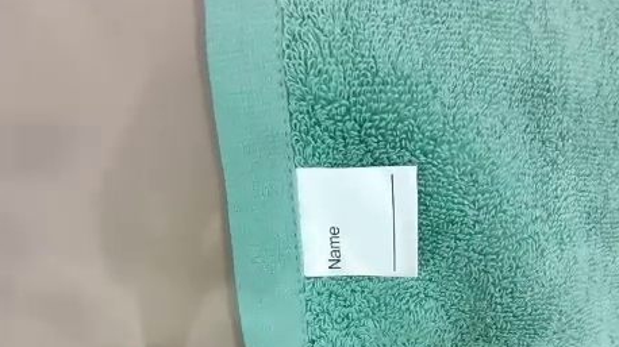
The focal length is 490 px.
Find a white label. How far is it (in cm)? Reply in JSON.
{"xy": [358, 220], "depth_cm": 13.0}
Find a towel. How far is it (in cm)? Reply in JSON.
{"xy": [477, 112], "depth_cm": 11.7}
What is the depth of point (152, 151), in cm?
12.3
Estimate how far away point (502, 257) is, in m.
0.133
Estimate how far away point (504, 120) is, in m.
0.117
